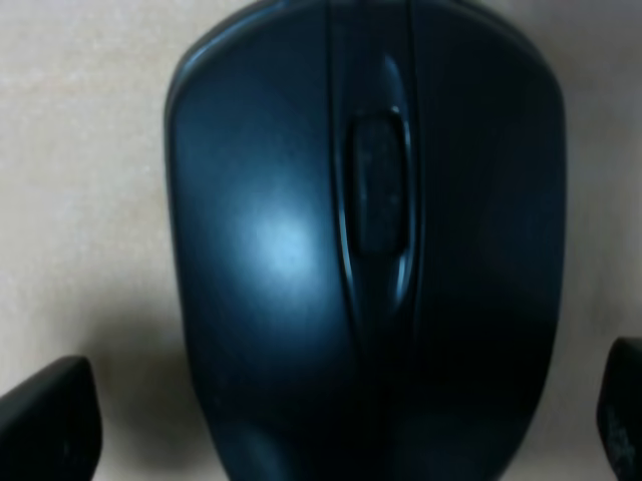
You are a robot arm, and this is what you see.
(1) Looking through the gripper camera, what's the vertical distance between the gripper's aim line and the mouse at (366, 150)? (Unit: meters)
Solution: Nudge it 0.056m up.
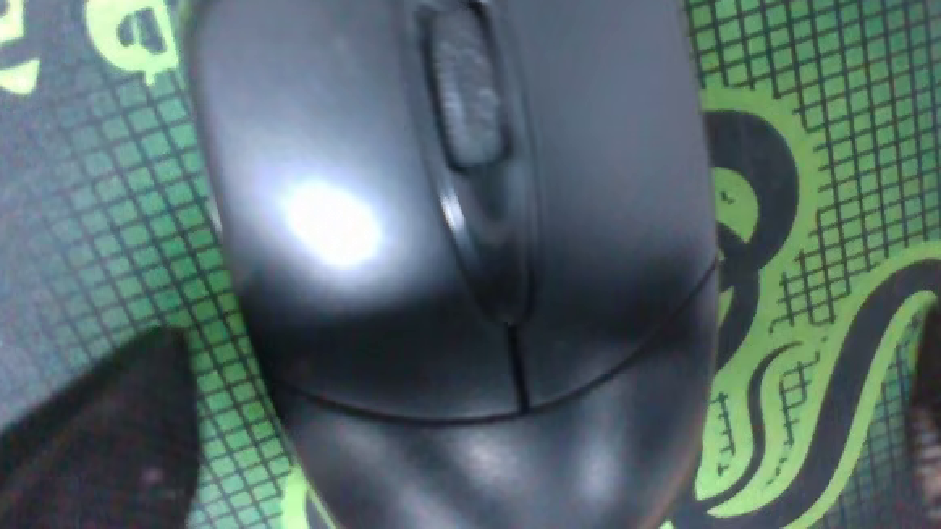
(2) Looking through the gripper camera, what's the vertical distance between the gripper's aim line and the mouse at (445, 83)? (Unit: meters)
Solution: Nudge it 0.041m up.
